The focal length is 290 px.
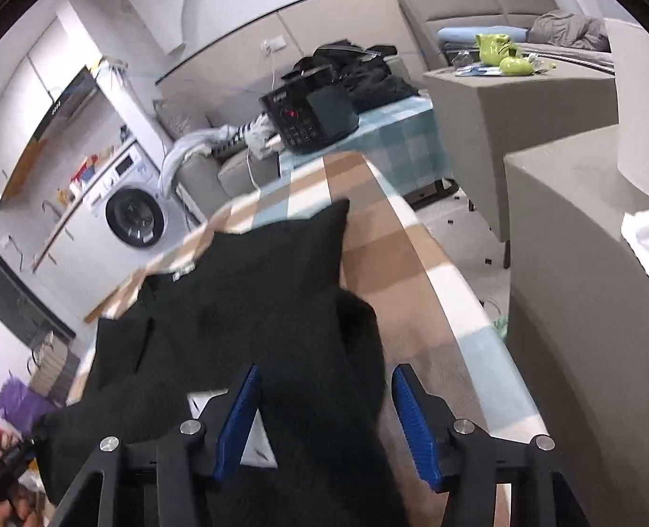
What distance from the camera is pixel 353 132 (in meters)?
0.960

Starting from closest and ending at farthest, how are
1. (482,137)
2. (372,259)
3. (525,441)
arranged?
(525,441) → (372,259) → (482,137)

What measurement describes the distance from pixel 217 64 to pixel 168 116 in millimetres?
706

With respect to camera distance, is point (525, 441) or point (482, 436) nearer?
point (482, 436)

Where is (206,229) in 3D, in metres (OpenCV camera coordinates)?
(-0.252, -0.078, 0.585)

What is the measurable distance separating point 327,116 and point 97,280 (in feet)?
8.747

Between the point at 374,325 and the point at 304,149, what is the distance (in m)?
0.899

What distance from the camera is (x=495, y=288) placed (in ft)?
2.200

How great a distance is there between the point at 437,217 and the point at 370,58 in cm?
104.5

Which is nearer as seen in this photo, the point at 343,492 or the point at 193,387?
the point at 343,492

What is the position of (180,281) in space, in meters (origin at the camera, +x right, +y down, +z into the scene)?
(-0.217, 0.023, 0.400)

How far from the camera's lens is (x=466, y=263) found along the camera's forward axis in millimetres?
780

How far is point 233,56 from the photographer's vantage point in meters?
1.908

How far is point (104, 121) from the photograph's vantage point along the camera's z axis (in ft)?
6.336

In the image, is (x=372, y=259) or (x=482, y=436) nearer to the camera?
(x=482, y=436)

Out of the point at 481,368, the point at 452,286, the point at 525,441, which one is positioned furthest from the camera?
the point at 452,286

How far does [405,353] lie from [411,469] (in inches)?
3.04

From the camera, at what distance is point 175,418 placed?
0.197 metres

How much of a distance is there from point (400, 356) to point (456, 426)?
110mm

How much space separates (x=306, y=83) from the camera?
827mm

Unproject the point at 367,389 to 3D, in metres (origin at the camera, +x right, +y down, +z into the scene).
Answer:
(0.026, 0.075, 0.161)

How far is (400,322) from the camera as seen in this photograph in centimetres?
19.9

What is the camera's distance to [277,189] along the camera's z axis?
53.6 cm
